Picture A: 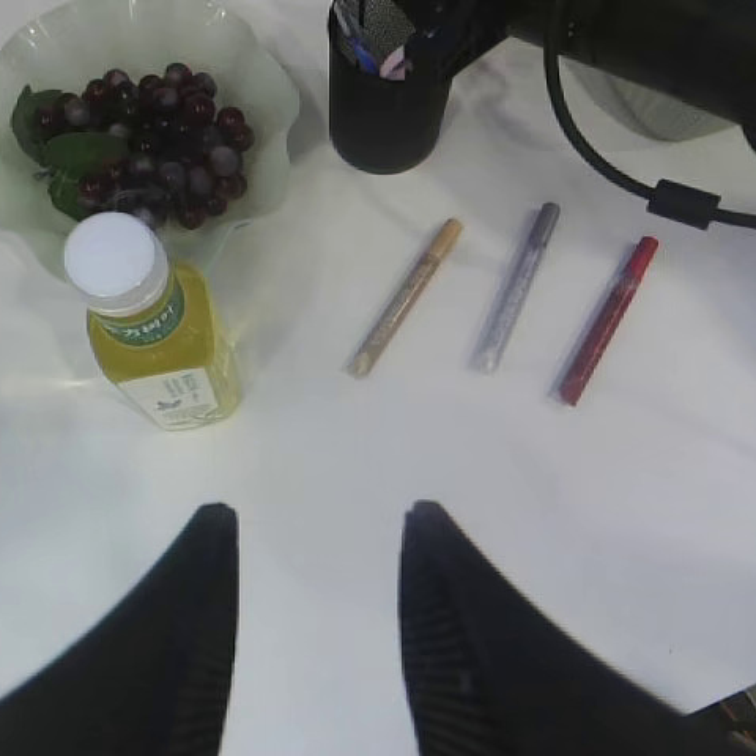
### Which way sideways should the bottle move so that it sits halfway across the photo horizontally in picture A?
Right.

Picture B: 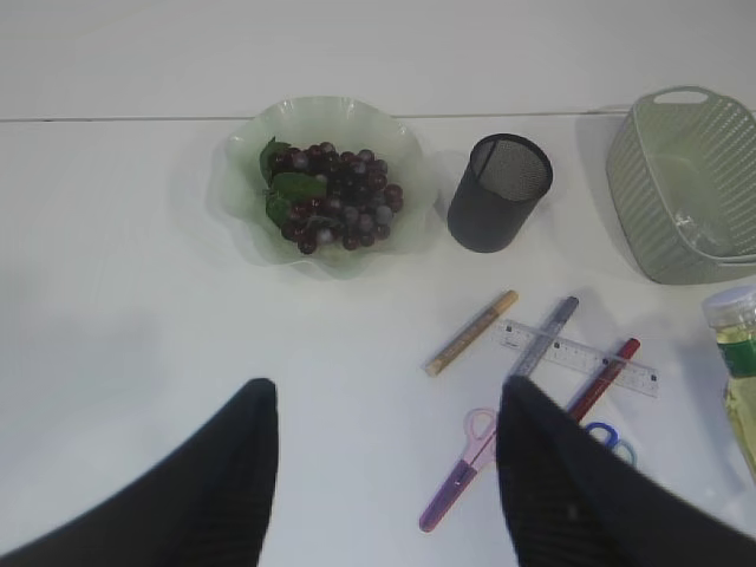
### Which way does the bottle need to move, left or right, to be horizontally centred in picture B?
Left.

